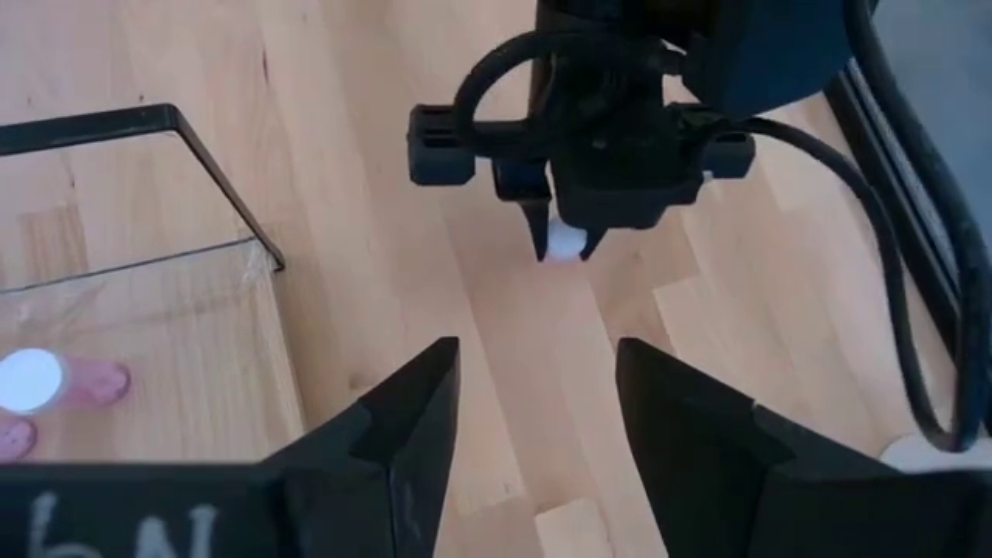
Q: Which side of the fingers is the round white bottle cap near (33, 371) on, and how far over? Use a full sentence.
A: Measured left/right from the fingertips, the round white bottle cap near (33, 371) sits 21.5 cm left.
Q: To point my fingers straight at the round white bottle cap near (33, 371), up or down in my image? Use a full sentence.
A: Pointing the TCP at the round white bottle cap near (33, 371) means moving it in the image down.
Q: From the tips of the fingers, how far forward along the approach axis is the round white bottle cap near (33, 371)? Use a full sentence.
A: Counting only the direction the gripper points, the round white bottle cap near (33, 371) is ahead of the jaw tips by 9.5 cm.
